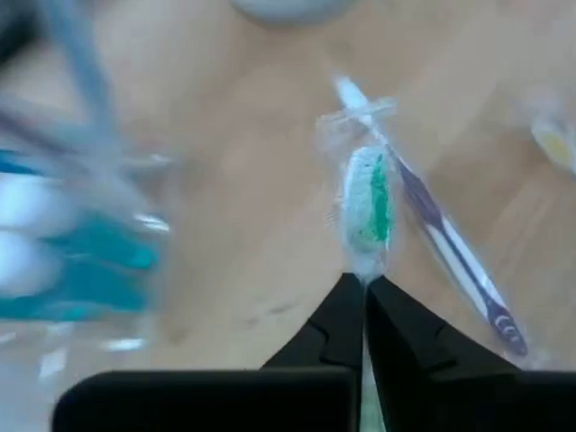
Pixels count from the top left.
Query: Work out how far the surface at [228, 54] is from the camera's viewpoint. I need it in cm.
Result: 28.1 cm
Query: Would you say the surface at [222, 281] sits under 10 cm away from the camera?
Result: No
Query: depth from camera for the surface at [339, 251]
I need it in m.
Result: 0.220 m
